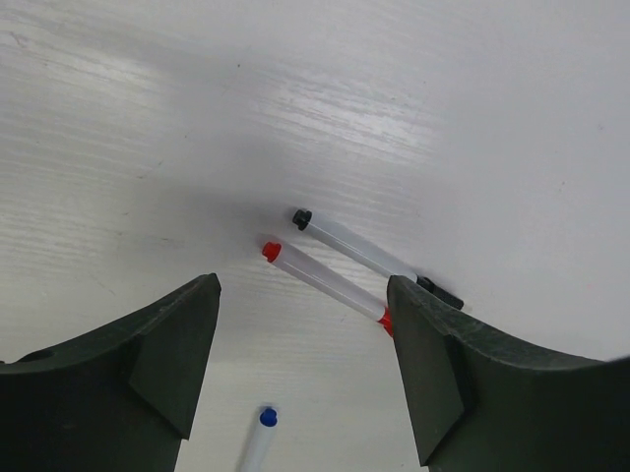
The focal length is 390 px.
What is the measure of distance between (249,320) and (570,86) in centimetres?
19.6

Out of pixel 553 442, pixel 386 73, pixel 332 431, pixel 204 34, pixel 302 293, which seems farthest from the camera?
pixel 332 431

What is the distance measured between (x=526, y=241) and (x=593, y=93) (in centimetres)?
8.1

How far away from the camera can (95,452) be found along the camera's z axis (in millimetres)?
72

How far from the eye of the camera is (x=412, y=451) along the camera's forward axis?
9.95 inches

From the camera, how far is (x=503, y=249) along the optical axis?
0.21 metres

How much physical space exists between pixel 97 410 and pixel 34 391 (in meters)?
0.02

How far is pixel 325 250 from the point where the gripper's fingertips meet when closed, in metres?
0.04

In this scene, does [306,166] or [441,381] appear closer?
[441,381]

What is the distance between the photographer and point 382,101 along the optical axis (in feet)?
0.55

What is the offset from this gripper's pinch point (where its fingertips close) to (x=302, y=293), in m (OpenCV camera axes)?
(-0.002, 0.009, 0.040)

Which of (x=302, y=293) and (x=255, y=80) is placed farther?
(x=302, y=293)

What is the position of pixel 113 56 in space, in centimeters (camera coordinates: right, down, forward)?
(-7.3, -6.6, 13.6)

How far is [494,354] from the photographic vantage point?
0.237 feet

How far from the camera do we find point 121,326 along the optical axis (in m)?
0.09

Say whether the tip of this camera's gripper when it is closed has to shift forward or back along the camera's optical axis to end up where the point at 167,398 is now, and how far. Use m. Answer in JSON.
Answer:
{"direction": "back", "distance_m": 0.047}

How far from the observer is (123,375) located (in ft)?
0.26

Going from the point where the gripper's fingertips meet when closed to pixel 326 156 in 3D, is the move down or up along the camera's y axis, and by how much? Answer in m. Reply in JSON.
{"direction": "up", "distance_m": 0.053}

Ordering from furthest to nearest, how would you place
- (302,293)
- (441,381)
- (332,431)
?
(332,431) > (302,293) > (441,381)

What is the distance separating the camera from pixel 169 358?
4.10 inches

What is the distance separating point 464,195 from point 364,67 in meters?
0.08

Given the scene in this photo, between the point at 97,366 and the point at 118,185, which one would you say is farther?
the point at 118,185

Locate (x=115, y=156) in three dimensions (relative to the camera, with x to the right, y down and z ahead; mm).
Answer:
(-78, -33, 148)

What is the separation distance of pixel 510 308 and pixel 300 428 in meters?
0.14

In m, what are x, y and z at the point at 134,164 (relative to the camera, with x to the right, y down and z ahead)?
(-0.072, -0.030, 0.150)

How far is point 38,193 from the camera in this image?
145mm

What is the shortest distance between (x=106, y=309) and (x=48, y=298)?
2.2 cm
